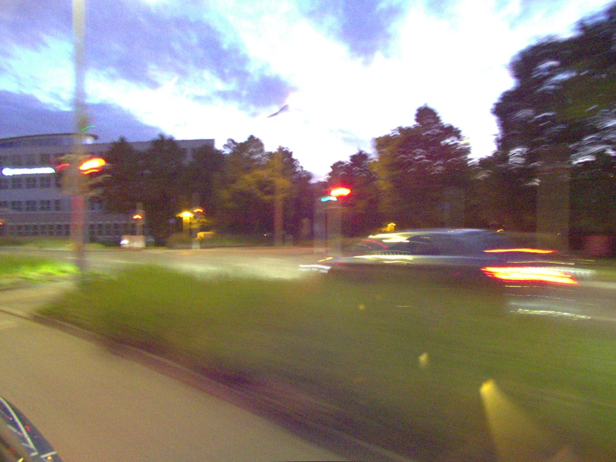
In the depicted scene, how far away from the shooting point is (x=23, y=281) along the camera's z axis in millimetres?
11843

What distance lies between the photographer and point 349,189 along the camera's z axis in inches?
1865

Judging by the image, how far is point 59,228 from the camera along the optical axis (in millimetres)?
57656

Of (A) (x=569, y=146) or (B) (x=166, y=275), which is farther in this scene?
(A) (x=569, y=146)

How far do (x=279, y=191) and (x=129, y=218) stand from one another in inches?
833

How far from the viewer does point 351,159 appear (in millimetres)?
49071

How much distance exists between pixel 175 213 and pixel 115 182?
7.53 m

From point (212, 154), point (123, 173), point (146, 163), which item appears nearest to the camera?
point (123, 173)

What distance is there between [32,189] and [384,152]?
204 feet

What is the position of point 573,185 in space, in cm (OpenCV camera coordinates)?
(1718, -287, 2418)

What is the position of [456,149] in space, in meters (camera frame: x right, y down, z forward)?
(10.30, -5.47, 26.31)

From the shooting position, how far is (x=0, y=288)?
10584 mm

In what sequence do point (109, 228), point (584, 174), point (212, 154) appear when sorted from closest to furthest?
point (584, 174), point (212, 154), point (109, 228)

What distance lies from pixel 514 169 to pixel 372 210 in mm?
26878

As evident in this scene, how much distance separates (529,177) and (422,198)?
8.43m

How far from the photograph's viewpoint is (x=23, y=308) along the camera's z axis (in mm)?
7710

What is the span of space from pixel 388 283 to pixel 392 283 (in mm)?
76

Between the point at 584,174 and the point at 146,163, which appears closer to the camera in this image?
the point at 584,174

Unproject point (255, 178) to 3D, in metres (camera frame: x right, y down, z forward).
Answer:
(-5.32, -5.26, 39.35)

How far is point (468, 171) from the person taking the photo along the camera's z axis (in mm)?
25783

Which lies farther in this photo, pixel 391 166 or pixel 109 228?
pixel 109 228

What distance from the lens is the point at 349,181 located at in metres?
48.6

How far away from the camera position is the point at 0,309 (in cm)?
781
